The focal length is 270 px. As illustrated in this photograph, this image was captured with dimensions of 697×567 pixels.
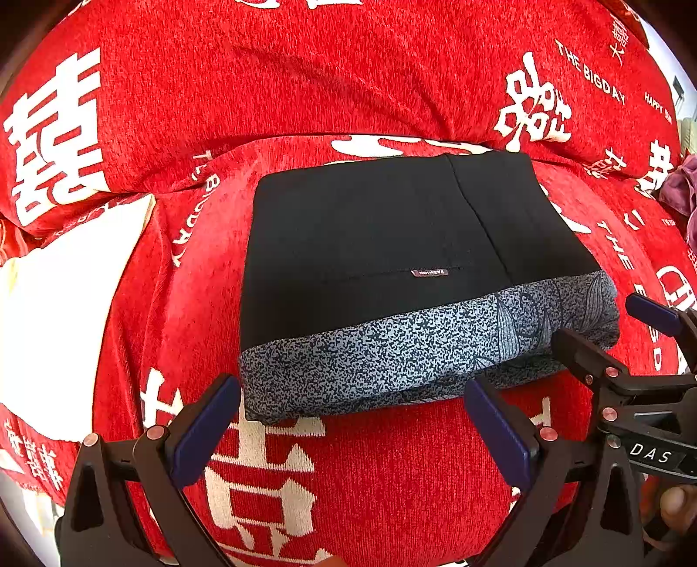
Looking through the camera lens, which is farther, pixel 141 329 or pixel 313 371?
pixel 141 329

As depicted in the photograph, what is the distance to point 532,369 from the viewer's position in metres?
0.15

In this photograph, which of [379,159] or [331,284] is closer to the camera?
[331,284]

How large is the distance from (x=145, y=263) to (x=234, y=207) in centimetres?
13.4

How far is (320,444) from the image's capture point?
0.497 feet

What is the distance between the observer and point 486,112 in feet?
1.01

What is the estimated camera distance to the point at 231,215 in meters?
0.28

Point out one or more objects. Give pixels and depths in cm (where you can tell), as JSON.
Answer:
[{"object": "red sofa cover", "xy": [392, 480], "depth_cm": 13.8}, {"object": "purple cloth", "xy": [684, 188]}, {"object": "pants", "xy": [384, 253], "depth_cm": 15.8}, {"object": "white cushion", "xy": [57, 314]}]

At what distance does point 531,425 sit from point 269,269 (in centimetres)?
15.5

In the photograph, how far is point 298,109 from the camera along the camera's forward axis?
29.3 centimetres

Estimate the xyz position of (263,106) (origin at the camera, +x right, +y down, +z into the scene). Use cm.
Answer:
(-11.7, -25.6, 28.1)

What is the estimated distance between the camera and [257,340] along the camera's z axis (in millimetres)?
139

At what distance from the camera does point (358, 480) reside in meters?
0.14

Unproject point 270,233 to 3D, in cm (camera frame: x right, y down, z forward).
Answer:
(-5.5, -4.4, 17.7)

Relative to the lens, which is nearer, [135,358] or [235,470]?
[235,470]

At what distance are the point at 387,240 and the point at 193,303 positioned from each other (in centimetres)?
18.1

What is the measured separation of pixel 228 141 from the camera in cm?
31.4

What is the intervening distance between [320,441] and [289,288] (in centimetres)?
9.7
